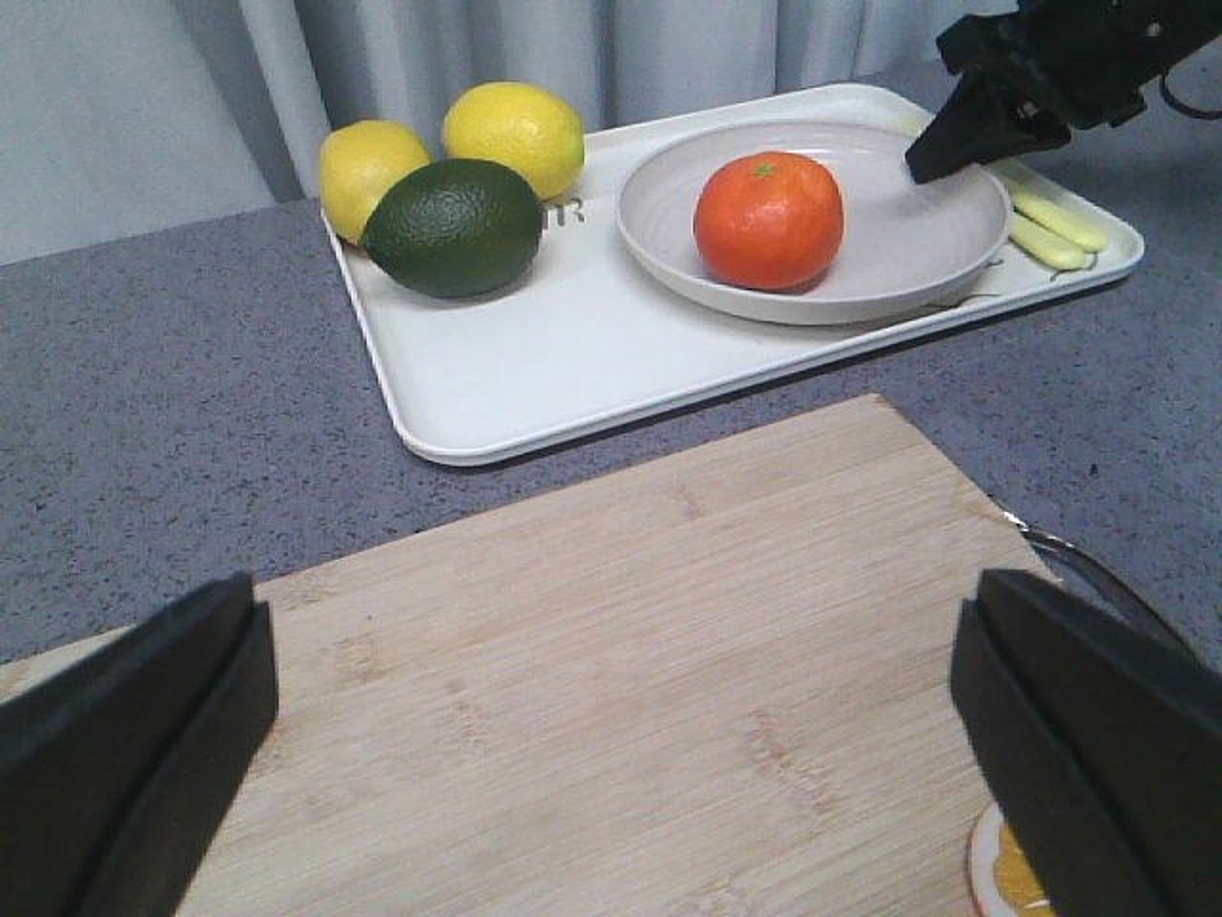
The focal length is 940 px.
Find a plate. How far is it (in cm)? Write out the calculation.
Location: (919, 243)
Edge pixels: (617, 222), (1009, 222)
Size in the image = 1009 − 617 = 392 px
Real size ≈ 19.7 cm
Distance from the camera = focal length × real size / size in the image = 940 × 19.7 / 392 = 47.2 cm
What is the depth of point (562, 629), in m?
0.296
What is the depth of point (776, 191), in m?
0.435
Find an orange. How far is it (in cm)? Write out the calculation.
Location: (770, 209)
Edge pixels: (694, 220), (842, 220)
Size in the image = 842 − 694 = 148 px
Real size ≈ 7.0 cm
Distance from the camera = focal length × real size / size in the image = 940 × 7.0 / 148 = 44.5 cm
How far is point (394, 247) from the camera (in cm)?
43.7
